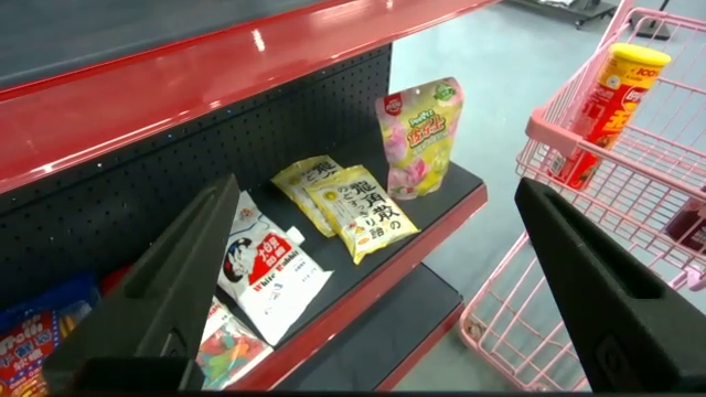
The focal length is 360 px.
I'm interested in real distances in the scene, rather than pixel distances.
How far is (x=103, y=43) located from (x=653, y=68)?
586 millimetres

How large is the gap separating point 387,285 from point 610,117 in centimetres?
41.0

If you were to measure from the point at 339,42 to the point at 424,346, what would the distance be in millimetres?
819

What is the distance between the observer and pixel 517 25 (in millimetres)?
2715

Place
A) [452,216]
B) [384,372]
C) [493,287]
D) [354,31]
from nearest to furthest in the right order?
[354,31] < [452,216] < [384,372] < [493,287]

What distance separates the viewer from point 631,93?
471 millimetres

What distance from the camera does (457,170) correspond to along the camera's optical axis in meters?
0.741

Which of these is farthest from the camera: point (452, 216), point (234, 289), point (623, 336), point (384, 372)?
point (384, 372)

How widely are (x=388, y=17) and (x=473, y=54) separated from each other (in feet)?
7.920

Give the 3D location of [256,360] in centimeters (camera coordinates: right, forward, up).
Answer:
(-12.7, 47.7, -20.1)

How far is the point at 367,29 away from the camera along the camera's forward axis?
0.268 meters

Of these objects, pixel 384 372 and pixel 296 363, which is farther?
pixel 384 372

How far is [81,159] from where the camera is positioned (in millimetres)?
185

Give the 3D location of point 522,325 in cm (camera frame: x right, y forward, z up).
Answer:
(47.6, 100.1, -32.7)

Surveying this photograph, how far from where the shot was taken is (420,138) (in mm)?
625

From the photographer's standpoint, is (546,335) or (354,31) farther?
(546,335)

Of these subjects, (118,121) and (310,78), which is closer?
(118,121)

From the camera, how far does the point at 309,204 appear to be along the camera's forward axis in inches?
25.68

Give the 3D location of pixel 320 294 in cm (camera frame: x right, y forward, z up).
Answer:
(-4.8, 54.6, -13.1)

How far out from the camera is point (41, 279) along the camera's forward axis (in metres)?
0.518

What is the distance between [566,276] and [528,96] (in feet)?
7.469

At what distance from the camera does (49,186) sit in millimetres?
477

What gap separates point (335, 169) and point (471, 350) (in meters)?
0.630
